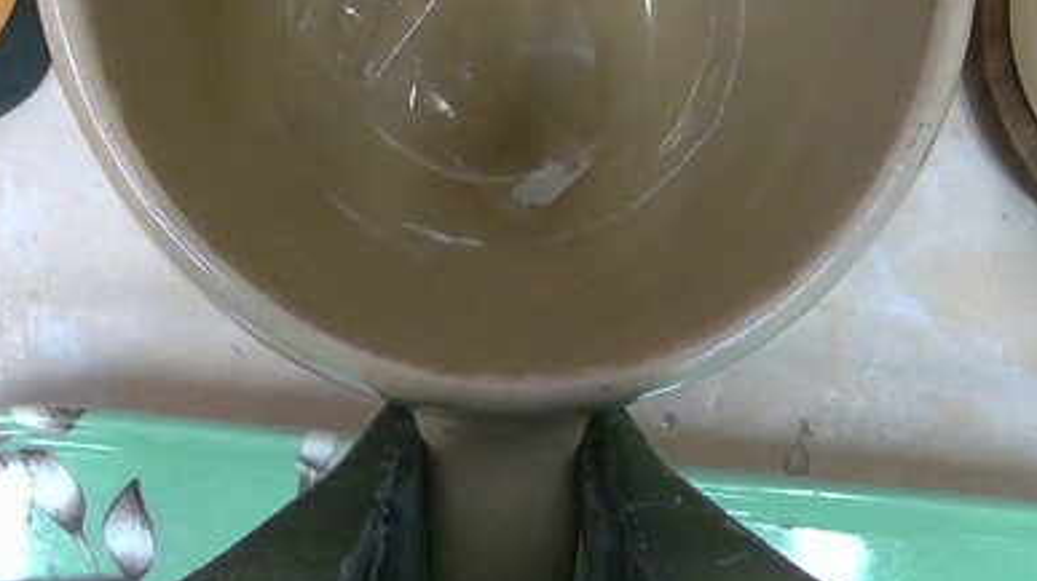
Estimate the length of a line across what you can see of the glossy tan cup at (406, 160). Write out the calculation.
Physical span ≈ 7.5 cm
Endpoints: (103, 160), (920, 160)
Span in pixels = 920 − 103 = 817 px
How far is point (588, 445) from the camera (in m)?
0.114
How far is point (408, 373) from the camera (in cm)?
9.9
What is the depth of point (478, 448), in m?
0.113
